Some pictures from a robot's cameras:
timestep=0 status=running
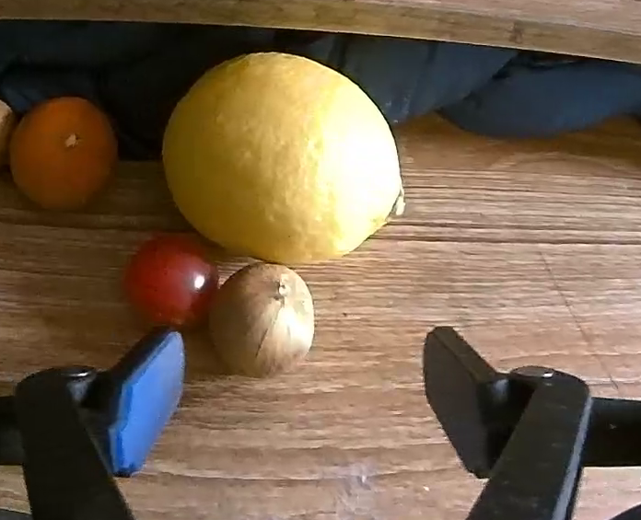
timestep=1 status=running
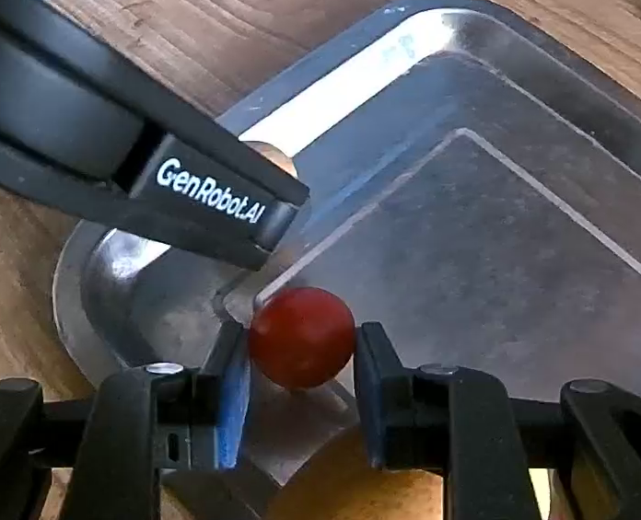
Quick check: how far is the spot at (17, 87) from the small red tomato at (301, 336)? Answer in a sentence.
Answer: The segment joining the spot at (17, 87) and the small red tomato at (301, 336) has a length of 2.9 in.
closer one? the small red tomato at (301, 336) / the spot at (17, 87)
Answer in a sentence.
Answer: Depth-wise, of the small red tomato at (301, 336) and the spot at (17, 87), the nearer is the spot at (17, 87).
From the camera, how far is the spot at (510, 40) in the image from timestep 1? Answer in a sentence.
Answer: Along the camera's viewing axis, the spot at (510, 40) in the image from timestep 1 is 9.9 in out.
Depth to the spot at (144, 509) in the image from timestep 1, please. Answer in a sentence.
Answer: The estimated depth of the spot at (144, 509) in the image from timestep 1 from the camera is 2.5 in.
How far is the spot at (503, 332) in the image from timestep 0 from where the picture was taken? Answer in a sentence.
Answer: The z-distance from the camera to the spot at (503, 332) in the image from timestep 0 is 7.8 in.
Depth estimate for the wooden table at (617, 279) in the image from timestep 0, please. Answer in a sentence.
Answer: Along the camera's viewing axis, the wooden table at (617, 279) in the image from timestep 0 is 8.3 in out.
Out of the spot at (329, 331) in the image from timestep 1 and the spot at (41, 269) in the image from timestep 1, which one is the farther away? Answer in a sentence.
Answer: Of the spot at (329, 331) in the image from timestep 1 and the spot at (41, 269) in the image from timestep 1, the more remote from the camera is the spot at (41, 269) in the image from timestep 1.
